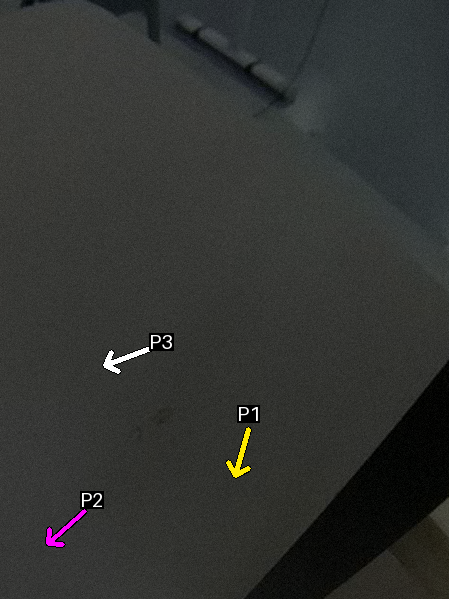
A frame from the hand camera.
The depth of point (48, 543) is 19 cm.
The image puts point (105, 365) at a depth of 22 cm.
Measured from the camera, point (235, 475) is 22 cm away.
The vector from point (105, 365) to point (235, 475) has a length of 6 cm.
